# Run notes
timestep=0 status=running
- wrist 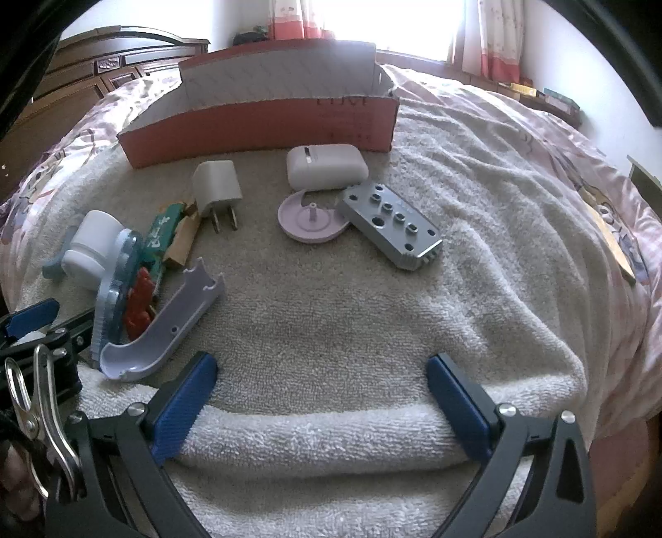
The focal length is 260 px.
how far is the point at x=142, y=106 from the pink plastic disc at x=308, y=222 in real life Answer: About 0.733 meters
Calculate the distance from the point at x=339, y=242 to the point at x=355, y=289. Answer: About 0.031 meters
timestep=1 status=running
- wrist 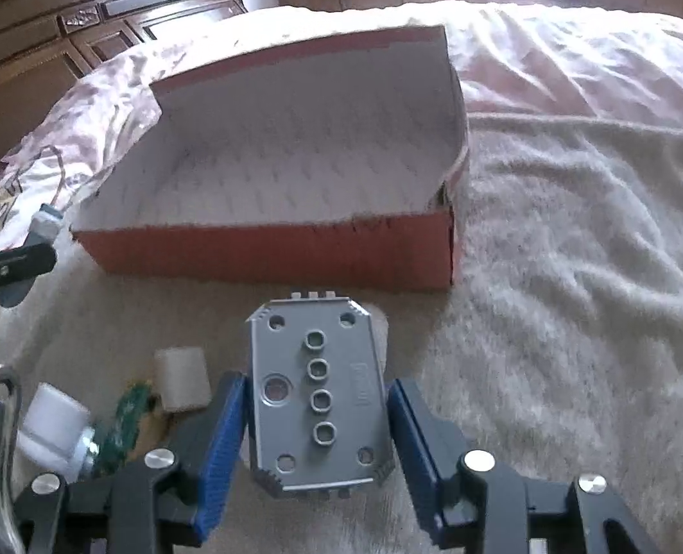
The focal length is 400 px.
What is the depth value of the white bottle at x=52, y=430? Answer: About 0.158 meters
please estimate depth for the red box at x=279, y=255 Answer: About 0.204 meters
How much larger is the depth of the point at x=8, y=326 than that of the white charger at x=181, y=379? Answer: About 0.089 meters
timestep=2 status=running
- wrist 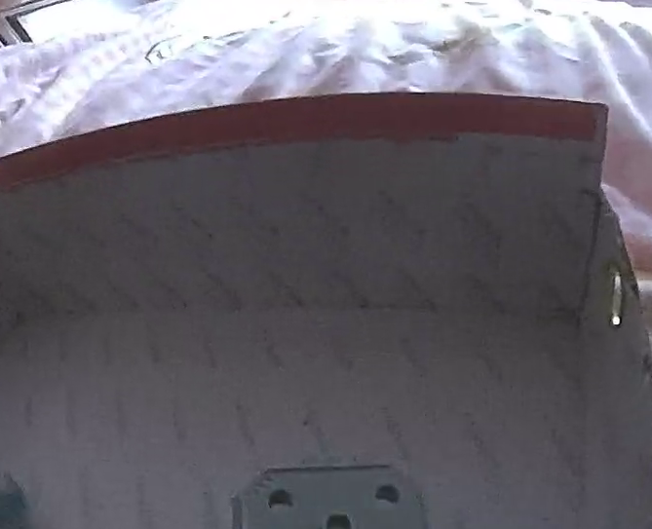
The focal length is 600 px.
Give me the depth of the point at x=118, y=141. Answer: About 0.200 meters
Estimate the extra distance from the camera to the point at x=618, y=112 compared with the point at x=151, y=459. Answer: About 0.127 meters
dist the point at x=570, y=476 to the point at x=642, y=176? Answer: About 0.193 meters
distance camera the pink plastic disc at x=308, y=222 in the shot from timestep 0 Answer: About 0.147 meters
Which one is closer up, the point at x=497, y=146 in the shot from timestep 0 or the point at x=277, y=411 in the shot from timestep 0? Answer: The point at x=277, y=411 in the shot from timestep 0
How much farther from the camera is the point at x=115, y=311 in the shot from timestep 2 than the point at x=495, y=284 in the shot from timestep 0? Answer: 0.142 meters
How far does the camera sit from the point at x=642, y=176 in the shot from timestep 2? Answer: About 0.283 meters
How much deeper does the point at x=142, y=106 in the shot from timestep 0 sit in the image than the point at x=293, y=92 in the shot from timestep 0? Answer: About 0.182 meters
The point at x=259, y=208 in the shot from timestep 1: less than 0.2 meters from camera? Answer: No
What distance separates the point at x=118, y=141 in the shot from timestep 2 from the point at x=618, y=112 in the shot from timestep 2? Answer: About 0.275 meters
